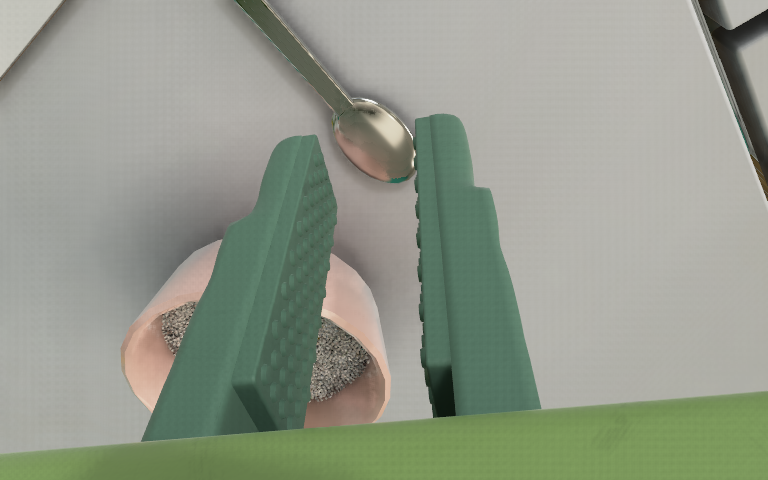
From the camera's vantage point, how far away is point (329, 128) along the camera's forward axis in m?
0.197

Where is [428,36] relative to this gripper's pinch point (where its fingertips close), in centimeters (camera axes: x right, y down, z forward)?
(1.6, -3.8, 3.2)

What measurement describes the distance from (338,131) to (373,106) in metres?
0.016

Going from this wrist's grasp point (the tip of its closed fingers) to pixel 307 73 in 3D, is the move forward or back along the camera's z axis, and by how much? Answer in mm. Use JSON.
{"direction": "forward", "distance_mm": 36}

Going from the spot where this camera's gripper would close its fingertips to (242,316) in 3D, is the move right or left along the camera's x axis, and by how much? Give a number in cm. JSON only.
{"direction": "left", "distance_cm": 1.9}

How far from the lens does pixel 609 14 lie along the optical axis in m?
0.170

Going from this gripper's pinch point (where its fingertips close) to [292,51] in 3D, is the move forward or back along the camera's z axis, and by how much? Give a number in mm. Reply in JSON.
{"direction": "forward", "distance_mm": 31}

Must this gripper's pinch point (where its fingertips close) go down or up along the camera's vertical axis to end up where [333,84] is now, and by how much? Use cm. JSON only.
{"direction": "up", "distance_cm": 2.5}

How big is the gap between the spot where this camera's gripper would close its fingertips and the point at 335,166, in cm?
6.5

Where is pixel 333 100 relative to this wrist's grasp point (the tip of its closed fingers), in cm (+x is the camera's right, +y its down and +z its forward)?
(-1.5, -2.0, 4.2)

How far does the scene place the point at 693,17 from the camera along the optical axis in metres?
0.170

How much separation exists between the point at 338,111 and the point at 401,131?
2.3 cm

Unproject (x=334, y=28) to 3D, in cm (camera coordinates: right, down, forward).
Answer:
(-1.6, -6.8, 17.4)

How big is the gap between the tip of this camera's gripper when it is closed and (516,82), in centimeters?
6.8

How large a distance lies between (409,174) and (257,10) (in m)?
0.076

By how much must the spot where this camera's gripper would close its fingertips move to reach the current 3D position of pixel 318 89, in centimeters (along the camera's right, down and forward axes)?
(-2.0, -2.3, 3.9)

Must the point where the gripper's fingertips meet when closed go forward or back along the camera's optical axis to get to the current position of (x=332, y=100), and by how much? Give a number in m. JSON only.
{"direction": "forward", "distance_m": 0.042}

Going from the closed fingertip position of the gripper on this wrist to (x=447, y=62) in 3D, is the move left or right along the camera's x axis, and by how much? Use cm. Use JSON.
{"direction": "right", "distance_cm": 2.3}

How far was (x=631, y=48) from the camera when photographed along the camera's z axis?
0.176 metres

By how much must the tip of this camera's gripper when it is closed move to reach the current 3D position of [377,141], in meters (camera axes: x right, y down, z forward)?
(0.000, -0.008, 0.049)
